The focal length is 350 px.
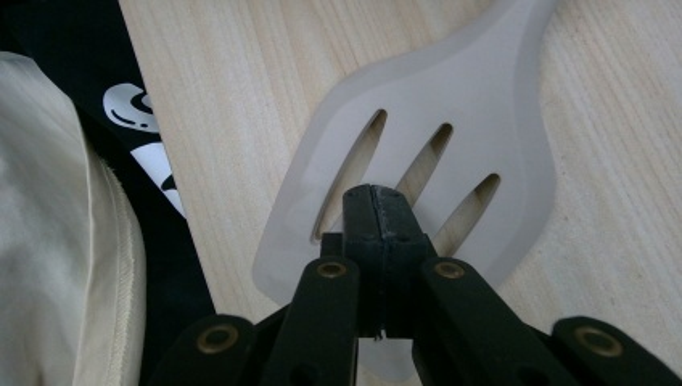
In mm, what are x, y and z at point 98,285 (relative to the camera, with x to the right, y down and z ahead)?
(-97, 37, 140)

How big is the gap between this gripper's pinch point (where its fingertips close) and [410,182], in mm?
19

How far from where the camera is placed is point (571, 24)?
11.1cm

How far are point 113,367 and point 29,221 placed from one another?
68mm

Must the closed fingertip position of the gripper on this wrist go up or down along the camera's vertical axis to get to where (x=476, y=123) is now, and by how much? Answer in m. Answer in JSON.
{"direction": "up", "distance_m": 0.029}

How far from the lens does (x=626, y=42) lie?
10.8 centimetres

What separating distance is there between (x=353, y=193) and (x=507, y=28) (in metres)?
0.075

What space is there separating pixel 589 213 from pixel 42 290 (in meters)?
0.199

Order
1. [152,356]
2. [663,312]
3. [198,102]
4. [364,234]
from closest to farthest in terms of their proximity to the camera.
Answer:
[364,234]
[663,312]
[198,102]
[152,356]

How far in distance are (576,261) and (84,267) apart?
7.08 inches

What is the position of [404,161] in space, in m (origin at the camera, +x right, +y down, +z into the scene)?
(0.021, -0.010, 0.116)

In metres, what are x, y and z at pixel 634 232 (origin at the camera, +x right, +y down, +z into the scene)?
(0.087, 0.012, 0.103)

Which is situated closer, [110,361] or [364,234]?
[364,234]

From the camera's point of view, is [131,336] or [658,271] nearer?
[658,271]

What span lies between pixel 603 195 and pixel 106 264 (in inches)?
7.18

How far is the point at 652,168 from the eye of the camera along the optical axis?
0.103 m

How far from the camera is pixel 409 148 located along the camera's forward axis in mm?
116

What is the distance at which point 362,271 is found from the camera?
0.076m

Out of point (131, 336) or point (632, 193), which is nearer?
point (632, 193)

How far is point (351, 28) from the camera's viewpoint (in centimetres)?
12.4

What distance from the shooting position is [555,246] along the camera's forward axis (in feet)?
0.348

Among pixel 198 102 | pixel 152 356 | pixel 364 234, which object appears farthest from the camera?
pixel 152 356

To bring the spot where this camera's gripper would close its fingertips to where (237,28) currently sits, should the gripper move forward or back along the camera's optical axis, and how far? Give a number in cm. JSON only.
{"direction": "forward", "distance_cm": 2.1}

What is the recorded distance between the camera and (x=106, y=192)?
0.152 meters

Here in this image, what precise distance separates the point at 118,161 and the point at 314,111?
104 mm

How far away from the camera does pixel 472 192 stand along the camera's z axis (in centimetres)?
11.3

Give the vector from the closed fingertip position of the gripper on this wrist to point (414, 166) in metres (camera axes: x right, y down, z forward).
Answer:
(0.016, -0.015, 0.005)
